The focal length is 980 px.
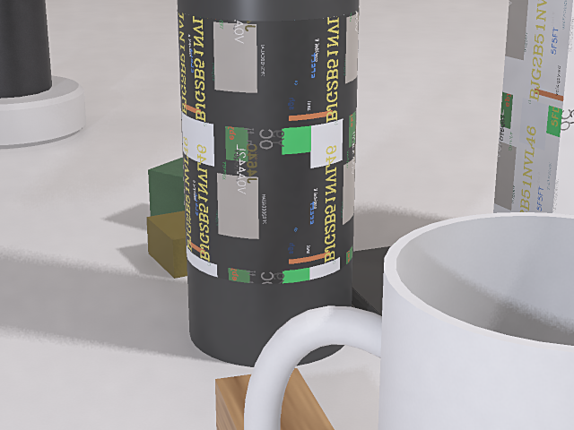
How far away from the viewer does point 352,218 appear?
1.431 ft

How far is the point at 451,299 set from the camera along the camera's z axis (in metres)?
0.278

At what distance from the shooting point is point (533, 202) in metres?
0.484

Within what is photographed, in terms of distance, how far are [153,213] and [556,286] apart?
34.7cm

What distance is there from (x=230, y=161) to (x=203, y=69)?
3.9cm

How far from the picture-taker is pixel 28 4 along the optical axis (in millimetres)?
757

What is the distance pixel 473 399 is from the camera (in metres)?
0.212

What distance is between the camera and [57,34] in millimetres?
1272

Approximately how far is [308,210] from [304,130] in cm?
3.5

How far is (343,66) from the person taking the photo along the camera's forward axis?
40.0 centimetres

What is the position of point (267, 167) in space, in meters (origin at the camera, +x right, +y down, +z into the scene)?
(-0.008, -0.019, 0.398)

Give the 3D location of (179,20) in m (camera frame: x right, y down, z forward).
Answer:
(-0.044, -0.080, 0.403)

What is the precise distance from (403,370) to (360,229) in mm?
363

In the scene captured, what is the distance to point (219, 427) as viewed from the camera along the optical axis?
35.4 cm

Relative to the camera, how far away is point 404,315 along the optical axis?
0.224 m

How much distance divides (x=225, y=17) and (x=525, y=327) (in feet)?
0.563

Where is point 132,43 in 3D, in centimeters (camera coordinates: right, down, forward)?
(-19.0, -21.1, 120.7)
